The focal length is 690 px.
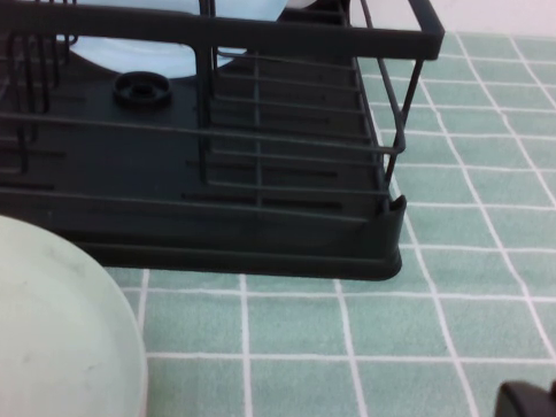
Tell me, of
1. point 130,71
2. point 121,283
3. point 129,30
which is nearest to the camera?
point 129,30

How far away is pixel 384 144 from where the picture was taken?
1.585 feet

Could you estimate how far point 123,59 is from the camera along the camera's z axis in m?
0.489

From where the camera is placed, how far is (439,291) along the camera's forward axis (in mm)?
383

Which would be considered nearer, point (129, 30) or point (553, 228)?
point (129, 30)

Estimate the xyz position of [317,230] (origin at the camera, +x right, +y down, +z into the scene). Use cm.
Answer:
(2.2, 1.2, 38.5)

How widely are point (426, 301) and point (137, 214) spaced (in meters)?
0.164

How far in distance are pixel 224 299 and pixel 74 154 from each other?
5.21 inches

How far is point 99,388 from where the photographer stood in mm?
283

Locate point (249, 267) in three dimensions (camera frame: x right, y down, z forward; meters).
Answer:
(-0.015, 0.032, 0.374)

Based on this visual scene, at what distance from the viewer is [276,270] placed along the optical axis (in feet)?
1.236

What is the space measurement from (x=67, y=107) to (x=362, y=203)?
0.200 meters

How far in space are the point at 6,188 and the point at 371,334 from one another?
0.210m

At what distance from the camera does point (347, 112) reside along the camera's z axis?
48.1cm

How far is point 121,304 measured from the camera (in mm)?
295

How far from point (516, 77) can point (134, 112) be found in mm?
315

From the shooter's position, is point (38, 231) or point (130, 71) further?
point (130, 71)

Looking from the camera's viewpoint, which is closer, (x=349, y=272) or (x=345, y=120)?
(x=349, y=272)

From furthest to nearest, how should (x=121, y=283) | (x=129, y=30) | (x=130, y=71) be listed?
(x=130, y=71)
(x=121, y=283)
(x=129, y=30)

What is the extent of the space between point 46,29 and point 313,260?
0.176 meters

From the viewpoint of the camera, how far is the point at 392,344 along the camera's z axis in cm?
35.0

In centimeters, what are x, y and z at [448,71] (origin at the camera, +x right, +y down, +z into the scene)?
(13.8, -11.1, 57.4)

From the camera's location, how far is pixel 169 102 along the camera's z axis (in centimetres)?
46.7
